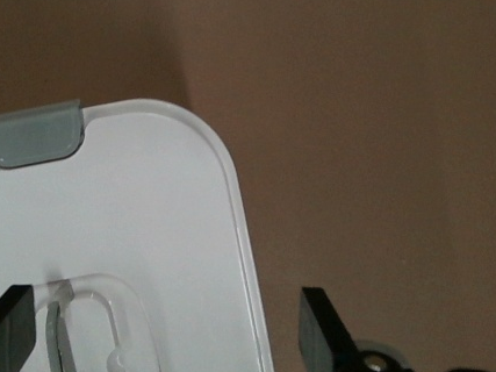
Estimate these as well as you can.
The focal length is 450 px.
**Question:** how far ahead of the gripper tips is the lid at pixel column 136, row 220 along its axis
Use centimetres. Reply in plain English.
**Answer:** The axial distance from the jaws to the lid is 11.4 centimetres.

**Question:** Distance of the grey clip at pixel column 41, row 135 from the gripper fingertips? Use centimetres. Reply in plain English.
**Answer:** The grey clip at pixel column 41, row 135 is located 14.8 centimetres from the end effector's fingertips.

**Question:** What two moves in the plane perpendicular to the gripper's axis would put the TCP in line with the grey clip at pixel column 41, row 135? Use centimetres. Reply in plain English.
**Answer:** The in-plane displacement from the gripper axis to the grey clip at pixel column 41, row 135 amounts to 8.2 centimetres left and 5.6 centimetres up.

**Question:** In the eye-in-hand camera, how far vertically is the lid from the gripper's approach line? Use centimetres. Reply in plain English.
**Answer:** In the gripper's frame, the lid sits relative to its pointing line, up or down, at 0.3 centimetres up.

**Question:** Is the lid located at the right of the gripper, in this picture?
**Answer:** No.

